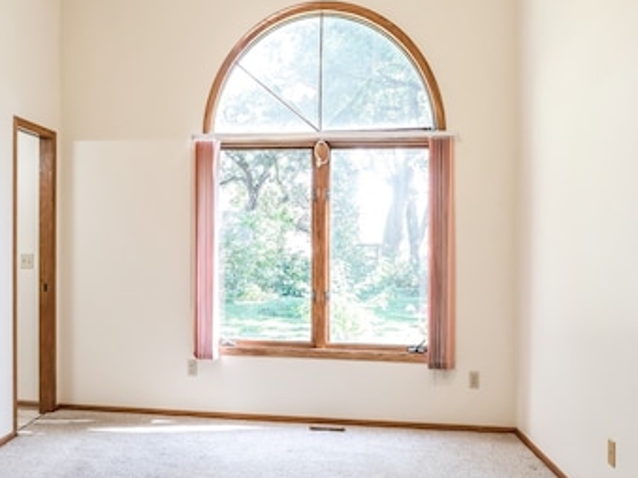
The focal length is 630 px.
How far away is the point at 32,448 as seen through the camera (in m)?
3.90

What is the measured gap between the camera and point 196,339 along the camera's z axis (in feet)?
15.3

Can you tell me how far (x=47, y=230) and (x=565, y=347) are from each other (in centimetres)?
363

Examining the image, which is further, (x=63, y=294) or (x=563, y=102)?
(x=63, y=294)

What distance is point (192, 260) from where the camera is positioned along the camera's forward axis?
15.5ft

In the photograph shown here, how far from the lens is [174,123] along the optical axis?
15.6ft

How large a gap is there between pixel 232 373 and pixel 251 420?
372 mm

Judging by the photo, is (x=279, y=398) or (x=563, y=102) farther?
(x=279, y=398)

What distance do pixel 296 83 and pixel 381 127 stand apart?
710mm

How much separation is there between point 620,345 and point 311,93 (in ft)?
8.84

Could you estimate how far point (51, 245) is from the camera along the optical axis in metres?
4.70

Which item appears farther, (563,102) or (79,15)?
(79,15)

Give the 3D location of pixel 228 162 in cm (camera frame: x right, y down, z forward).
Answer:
(-71, -59, 484)

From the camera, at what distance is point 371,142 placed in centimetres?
476

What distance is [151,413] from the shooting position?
15.6 feet

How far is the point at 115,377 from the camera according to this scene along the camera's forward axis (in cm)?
479

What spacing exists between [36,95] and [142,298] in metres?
1.71

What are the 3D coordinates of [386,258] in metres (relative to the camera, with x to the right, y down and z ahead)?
(0.48, 0.15, 4.81)

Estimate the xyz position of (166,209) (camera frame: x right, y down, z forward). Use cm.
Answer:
(-118, -22, 474)

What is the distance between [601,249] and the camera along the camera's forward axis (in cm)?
329

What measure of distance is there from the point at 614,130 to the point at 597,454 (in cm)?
158
